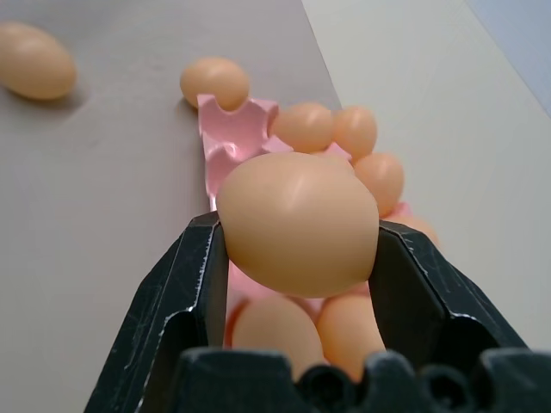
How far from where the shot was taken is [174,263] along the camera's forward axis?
7.0 cm

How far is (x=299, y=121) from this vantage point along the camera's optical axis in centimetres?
23.3

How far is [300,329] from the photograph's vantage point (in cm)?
14.9

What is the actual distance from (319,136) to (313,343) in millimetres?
139

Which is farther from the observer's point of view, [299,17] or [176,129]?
[299,17]

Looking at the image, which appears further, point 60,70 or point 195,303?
point 60,70

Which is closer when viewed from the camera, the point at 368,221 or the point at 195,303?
the point at 195,303

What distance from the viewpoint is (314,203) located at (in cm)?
8.5

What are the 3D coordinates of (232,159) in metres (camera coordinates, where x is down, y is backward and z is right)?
(-0.028, -0.209, -0.023)

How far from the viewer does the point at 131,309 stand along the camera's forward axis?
2.46 inches

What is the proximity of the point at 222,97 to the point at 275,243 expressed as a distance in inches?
7.25

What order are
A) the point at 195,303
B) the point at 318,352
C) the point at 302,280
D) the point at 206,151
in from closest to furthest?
the point at 195,303 < the point at 302,280 < the point at 318,352 < the point at 206,151

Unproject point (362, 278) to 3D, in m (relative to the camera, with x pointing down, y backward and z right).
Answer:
(0.019, -0.089, 0.025)

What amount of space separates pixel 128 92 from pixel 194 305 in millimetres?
230

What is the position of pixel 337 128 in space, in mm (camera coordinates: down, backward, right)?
(-55, -244, 49)

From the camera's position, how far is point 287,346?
0.143 meters

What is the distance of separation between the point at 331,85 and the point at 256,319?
0.281 meters

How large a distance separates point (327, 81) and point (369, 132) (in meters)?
0.130

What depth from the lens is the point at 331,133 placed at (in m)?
0.241

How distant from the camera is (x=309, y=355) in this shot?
0.473 feet

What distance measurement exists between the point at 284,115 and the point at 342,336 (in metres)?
0.152

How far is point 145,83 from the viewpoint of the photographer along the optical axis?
25.8cm

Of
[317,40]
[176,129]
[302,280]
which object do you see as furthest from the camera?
[317,40]
